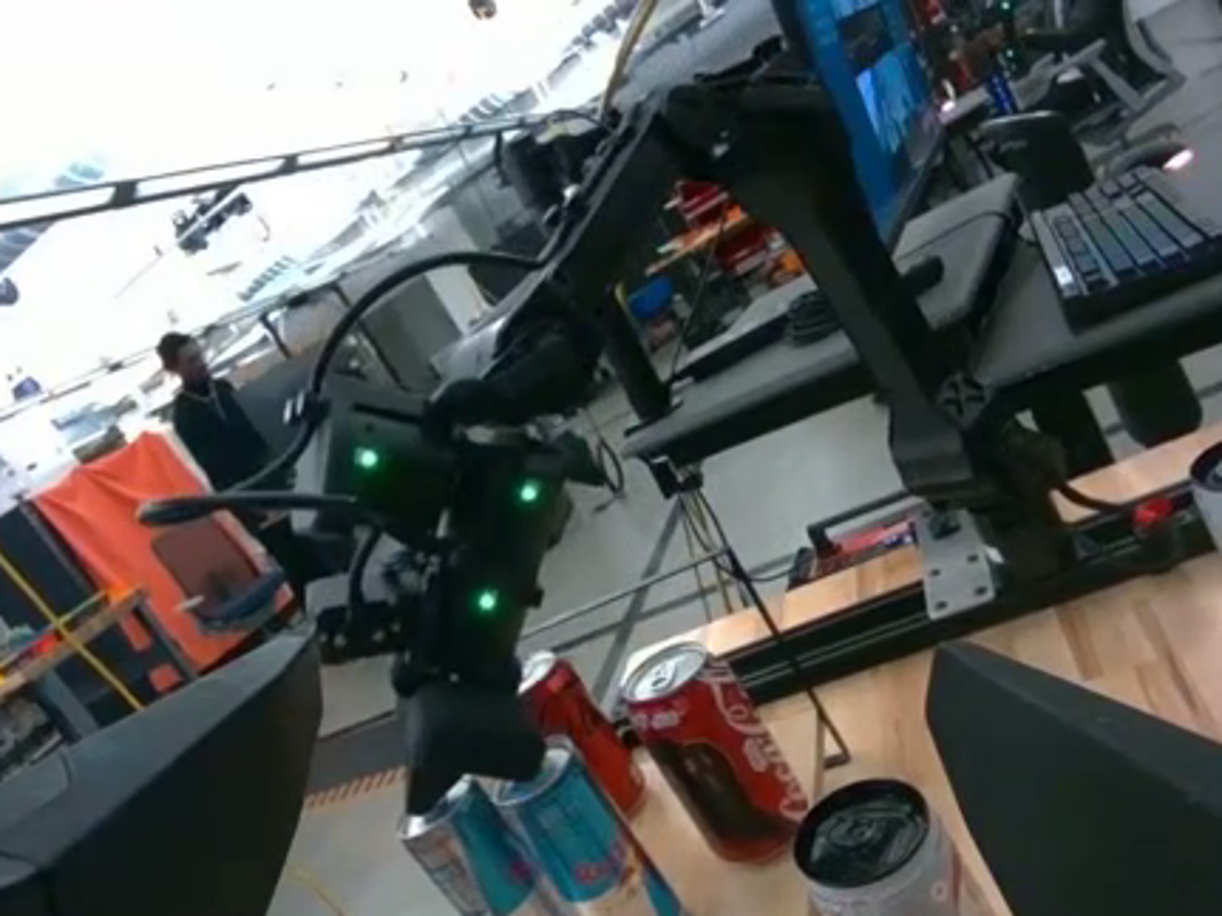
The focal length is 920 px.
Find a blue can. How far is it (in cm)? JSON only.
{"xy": [596, 863], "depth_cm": 48.3}
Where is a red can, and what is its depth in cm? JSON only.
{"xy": [557, 699], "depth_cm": 61.7}
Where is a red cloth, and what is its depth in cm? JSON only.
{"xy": [143, 472], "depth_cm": 491.6}
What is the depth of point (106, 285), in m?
4.705
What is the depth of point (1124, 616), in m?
0.608
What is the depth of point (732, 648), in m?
0.832
